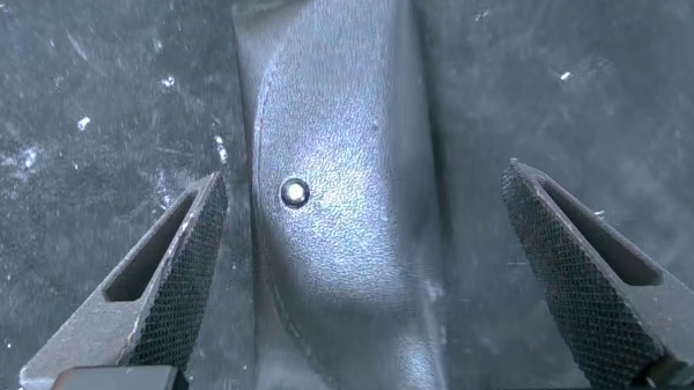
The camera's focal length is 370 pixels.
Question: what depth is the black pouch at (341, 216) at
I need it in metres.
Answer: 0.124

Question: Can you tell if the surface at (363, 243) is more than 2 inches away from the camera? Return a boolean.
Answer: True

